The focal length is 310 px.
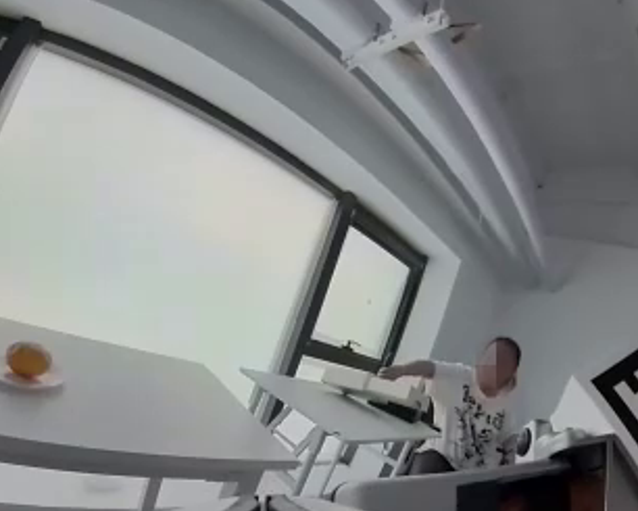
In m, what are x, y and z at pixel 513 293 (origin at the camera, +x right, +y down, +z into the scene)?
(1.721, 0.255, 2.640)

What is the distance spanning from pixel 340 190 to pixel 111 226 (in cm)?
115.4

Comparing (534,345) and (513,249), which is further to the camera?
(534,345)

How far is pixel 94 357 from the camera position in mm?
616

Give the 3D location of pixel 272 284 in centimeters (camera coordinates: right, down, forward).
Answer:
(-23.4, 14.3, 157.7)

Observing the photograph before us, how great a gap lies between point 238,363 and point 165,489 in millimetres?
705

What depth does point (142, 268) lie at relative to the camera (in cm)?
116.9

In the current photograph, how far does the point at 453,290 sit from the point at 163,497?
2.09m

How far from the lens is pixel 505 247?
7.006ft

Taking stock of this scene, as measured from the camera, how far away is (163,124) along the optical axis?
1.22 meters

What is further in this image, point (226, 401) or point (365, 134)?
point (365, 134)

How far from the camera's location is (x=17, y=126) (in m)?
0.85

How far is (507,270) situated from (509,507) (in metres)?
2.88

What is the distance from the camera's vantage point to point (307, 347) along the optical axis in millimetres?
1674

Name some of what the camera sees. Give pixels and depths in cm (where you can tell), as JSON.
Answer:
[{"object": "food", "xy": [28, 359], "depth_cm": 36.7}, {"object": "person", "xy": [493, 401]}]

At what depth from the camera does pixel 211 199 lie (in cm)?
136.0

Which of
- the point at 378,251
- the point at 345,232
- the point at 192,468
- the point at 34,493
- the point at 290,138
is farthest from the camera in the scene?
the point at 378,251

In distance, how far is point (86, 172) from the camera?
102.7 centimetres
